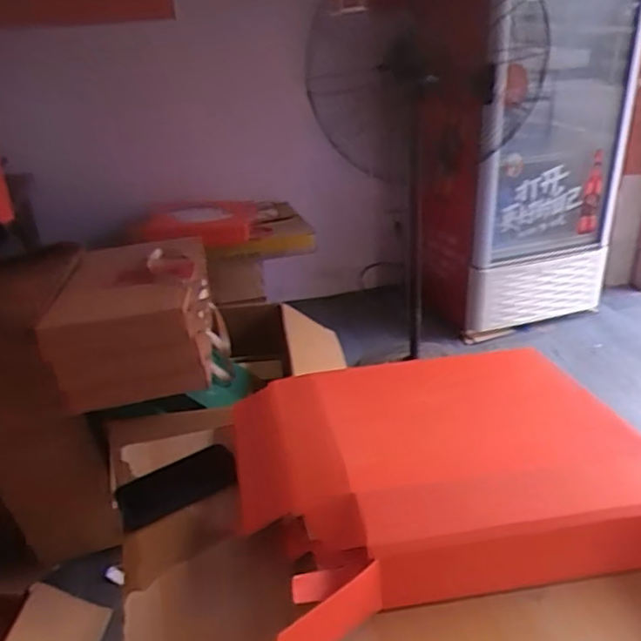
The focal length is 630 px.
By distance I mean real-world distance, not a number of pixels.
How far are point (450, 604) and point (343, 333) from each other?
2.18 m

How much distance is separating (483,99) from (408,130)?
46.7 cm

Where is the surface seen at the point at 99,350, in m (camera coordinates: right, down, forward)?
(-0.480, 0.065, 1.371)

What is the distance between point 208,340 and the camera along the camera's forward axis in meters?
1.67

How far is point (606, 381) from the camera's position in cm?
265.6

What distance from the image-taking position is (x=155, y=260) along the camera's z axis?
1.68 m

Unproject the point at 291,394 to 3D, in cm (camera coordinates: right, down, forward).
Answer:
(-4.5, 11.4, 96.2)

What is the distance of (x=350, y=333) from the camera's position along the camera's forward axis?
2825 millimetres

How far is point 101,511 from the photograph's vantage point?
1.61 metres

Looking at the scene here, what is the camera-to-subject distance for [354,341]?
2826mm

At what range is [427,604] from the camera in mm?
672

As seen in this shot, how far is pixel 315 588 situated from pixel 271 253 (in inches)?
81.11

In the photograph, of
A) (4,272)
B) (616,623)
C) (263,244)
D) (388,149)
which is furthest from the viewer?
(263,244)

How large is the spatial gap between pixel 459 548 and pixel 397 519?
71 millimetres

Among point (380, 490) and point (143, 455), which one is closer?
point (380, 490)

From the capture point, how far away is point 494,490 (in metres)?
0.73

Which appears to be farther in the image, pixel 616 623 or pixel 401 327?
pixel 401 327

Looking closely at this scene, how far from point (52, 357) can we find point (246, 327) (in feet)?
2.71

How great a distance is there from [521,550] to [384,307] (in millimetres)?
2235

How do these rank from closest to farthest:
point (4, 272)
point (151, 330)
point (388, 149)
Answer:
point (151, 330), point (4, 272), point (388, 149)

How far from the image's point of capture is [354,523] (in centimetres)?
67.7

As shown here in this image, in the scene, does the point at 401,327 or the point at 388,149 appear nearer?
the point at 388,149

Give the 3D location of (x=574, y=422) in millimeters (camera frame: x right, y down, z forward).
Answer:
(340, 137, 846)
